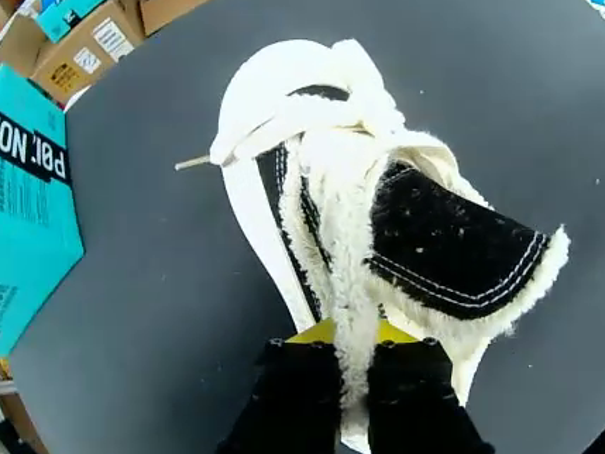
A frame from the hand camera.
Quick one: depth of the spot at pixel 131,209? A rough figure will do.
about 26 cm

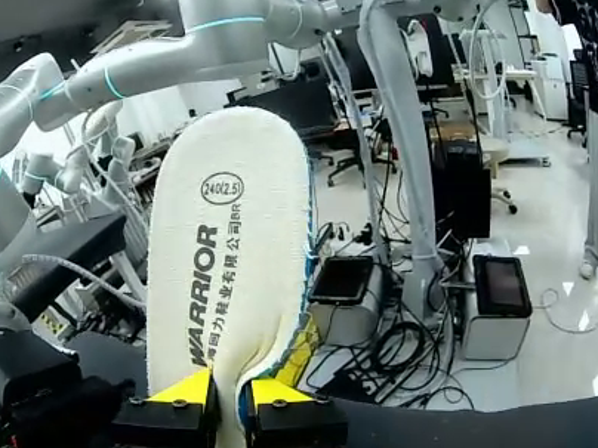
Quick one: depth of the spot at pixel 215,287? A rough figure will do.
about 11 cm

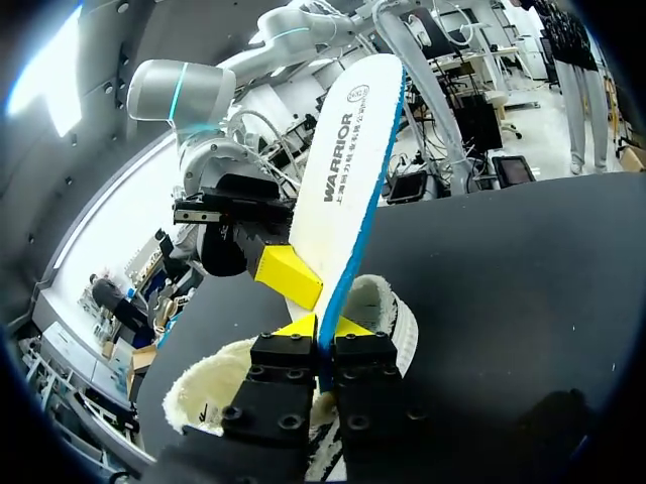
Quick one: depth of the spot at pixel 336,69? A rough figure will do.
about 492 cm

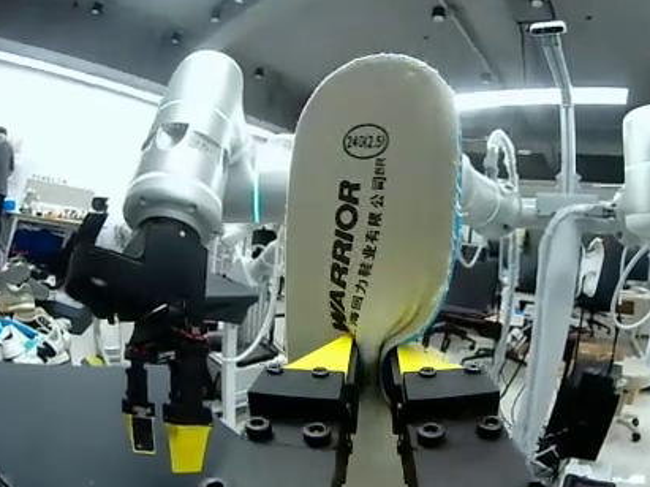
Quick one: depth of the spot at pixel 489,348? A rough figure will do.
about 285 cm

